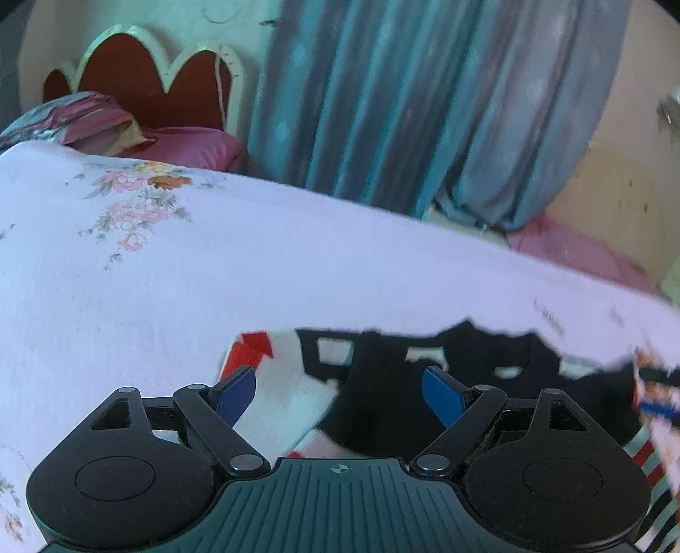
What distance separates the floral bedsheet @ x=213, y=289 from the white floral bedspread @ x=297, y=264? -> 8.4 centimeters.
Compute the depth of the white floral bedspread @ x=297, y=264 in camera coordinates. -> 29.7 centimeters.
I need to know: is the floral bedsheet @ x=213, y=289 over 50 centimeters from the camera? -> Nope.
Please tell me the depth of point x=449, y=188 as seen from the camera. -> 132.0 centimeters.
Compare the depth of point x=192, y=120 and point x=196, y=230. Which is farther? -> Point x=192, y=120.
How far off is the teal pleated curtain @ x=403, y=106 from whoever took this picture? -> 112.6 centimeters.
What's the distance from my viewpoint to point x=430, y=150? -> 125.9 centimeters.
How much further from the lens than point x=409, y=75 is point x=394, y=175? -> 30.5 centimeters.
